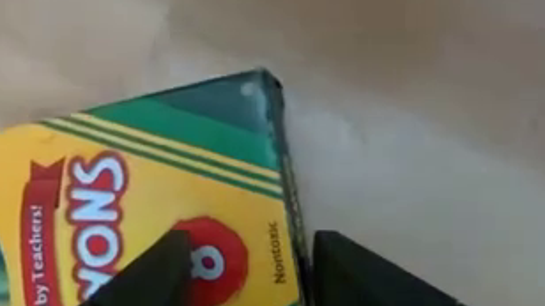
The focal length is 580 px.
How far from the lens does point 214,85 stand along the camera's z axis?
11.0 centimetres

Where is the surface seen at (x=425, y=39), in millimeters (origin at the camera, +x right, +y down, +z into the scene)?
(29, -22, 117)

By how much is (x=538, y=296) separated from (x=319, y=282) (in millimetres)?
38

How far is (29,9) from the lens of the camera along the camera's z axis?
133 millimetres

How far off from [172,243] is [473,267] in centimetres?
5.4

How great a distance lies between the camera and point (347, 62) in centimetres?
11.9

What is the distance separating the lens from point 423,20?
0.118 meters

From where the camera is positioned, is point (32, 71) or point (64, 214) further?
point (32, 71)

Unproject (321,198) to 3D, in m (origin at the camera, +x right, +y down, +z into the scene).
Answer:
(0.009, 0.009, 0.114)

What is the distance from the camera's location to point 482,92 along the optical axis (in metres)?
0.114

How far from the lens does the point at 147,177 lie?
0.107 meters

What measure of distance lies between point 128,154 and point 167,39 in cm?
3.1

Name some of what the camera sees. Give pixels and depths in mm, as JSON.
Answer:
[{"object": "yellow-green crayon box", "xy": [75, 259], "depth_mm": 106}]

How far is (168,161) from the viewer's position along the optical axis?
107 mm

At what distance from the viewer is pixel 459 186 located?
11.1cm
